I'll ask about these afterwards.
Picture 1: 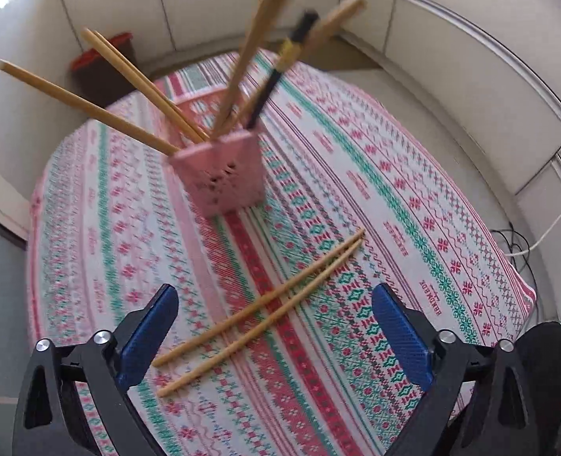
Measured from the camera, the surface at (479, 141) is 0.522m away.
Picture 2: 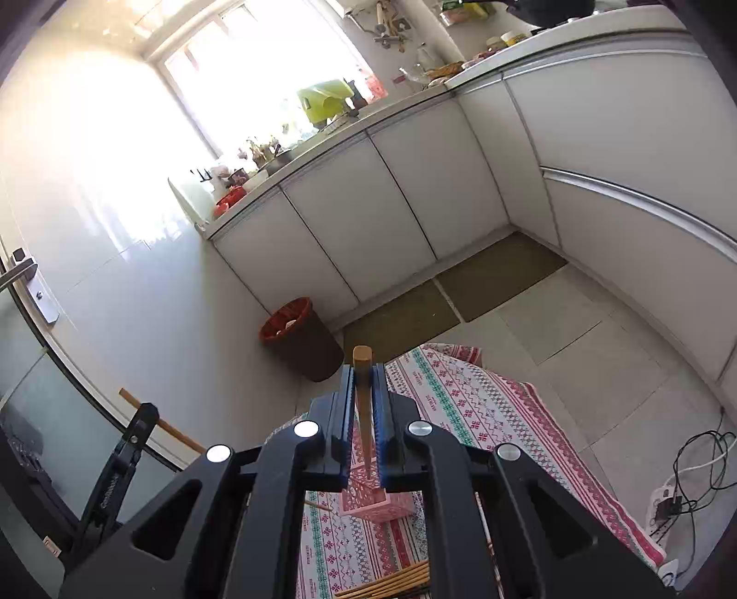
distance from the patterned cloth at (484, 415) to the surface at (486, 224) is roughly 0.986m
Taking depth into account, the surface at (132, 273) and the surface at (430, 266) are 1.164m apart.
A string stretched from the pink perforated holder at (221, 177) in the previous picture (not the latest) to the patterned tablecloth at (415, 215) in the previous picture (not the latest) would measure 0.202m.
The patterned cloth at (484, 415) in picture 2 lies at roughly 0.417m from the camera.
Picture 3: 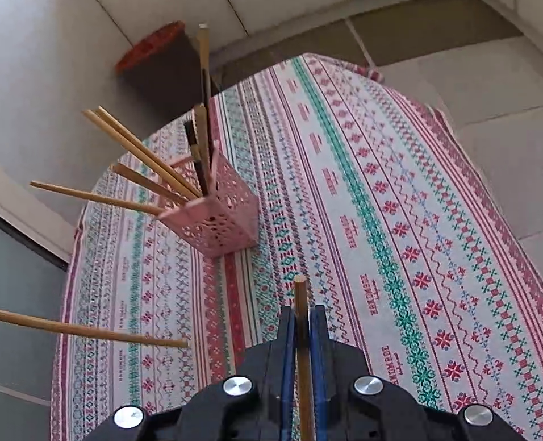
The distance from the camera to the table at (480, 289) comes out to 0.253m.
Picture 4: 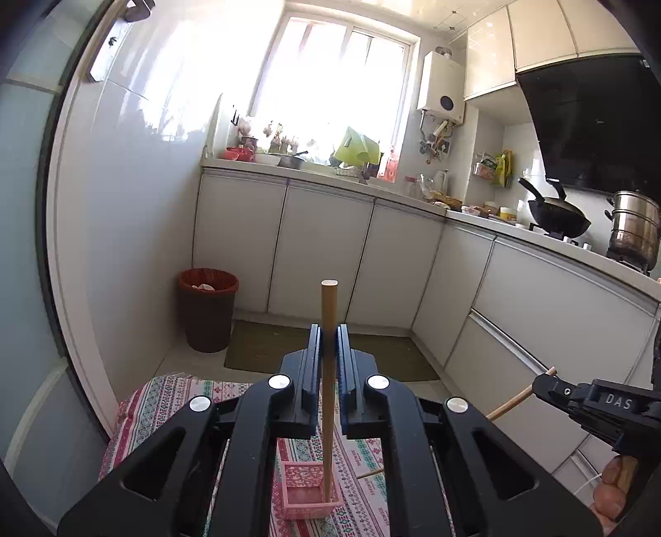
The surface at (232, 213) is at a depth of 1.040m.
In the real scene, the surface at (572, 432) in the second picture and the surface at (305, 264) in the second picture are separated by 1.129m, point to point.
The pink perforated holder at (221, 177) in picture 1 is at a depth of 0.191m.
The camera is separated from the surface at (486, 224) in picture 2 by 1.160m.
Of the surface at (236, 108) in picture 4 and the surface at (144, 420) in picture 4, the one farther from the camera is the surface at (236, 108) in picture 4.
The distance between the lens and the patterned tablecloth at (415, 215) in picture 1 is 0.236m.
